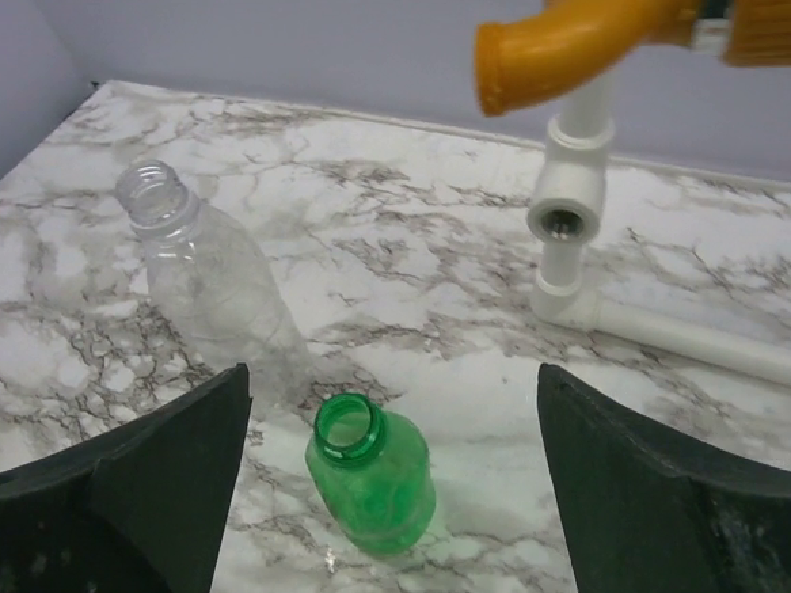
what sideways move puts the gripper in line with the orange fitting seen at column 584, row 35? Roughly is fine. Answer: 4cm to the right
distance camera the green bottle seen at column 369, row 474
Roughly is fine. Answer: Approximately 23cm
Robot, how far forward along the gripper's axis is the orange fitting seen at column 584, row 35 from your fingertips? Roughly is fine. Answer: Approximately 4cm
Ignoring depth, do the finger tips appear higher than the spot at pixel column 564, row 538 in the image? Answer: Yes
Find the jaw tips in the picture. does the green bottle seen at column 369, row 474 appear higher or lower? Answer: Lower
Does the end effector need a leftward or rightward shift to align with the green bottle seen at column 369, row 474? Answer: Left
